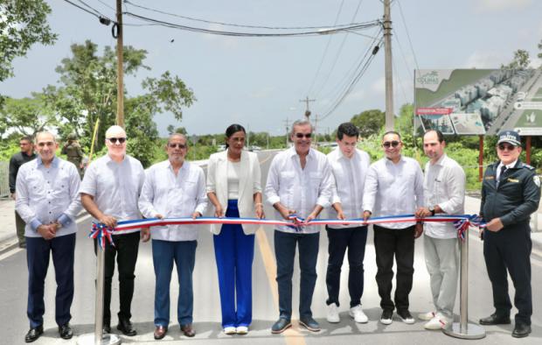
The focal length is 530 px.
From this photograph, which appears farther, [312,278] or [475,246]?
[475,246]

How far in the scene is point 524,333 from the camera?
4.96 m

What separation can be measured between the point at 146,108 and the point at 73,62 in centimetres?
943

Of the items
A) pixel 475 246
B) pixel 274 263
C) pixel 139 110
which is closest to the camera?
pixel 274 263

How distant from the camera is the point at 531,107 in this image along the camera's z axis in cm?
2533

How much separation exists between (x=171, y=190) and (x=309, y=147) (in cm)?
139

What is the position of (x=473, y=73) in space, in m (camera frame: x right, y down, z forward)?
(9.60, -4.66, 25.31)

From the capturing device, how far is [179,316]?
16.6 feet

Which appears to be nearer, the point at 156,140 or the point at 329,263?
the point at 329,263

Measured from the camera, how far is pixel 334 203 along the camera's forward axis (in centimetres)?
529

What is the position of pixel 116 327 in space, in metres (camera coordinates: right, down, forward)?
(-1.52, 1.53, 5.25)

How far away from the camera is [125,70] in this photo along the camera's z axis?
34.5 metres

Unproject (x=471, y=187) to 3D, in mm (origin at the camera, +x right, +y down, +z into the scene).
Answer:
(8345, 636, 22203)

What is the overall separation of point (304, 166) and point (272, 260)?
3381mm

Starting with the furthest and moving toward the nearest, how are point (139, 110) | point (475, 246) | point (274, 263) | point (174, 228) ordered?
point (139, 110)
point (475, 246)
point (274, 263)
point (174, 228)

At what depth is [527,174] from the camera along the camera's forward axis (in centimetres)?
497

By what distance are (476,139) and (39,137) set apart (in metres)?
35.6

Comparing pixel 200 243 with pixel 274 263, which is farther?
pixel 200 243

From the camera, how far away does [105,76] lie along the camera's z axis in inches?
1329

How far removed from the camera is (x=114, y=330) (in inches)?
204

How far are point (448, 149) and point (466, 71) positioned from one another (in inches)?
313

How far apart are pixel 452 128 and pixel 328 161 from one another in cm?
2095

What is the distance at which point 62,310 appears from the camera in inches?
197
